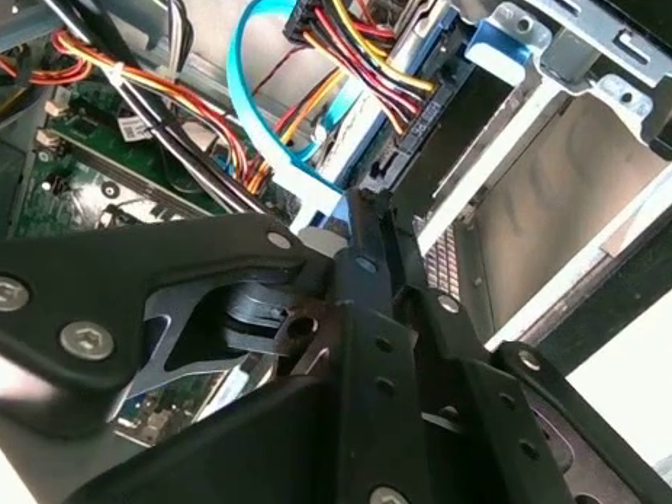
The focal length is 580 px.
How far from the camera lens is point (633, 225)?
0.175m

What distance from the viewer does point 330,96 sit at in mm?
275

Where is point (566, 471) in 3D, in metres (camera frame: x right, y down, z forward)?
(0.042, 0.040, 0.103)

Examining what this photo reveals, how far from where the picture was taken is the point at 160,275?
9.0cm

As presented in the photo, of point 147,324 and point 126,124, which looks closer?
point 147,324

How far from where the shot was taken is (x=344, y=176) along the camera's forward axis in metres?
0.200

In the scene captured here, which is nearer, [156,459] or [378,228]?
[156,459]

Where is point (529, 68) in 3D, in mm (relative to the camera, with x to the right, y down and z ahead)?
(57, -54, 170)

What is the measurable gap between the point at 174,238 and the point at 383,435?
50 millimetres

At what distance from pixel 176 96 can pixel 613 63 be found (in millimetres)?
171

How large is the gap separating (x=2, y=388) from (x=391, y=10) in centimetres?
24.5

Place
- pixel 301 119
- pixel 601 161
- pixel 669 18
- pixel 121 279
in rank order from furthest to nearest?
pixel 301 119 → pixel 601 161 → pixel 669 18 → pixel 121 279

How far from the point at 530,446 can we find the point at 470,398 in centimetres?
1.2

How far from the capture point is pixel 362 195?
15.9cm

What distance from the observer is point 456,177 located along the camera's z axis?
0.190m

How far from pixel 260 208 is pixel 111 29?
4.00 inches

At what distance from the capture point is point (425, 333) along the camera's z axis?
4.65 inches

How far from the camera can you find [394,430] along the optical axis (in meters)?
0.077

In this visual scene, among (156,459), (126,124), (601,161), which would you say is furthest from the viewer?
(126,124)

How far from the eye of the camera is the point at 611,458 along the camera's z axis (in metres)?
0.098

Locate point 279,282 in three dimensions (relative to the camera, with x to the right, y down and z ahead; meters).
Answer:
(-0.011, 0.006, 0.113)

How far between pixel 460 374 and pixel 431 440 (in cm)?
1.5

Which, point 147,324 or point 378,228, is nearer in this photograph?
point 147,324
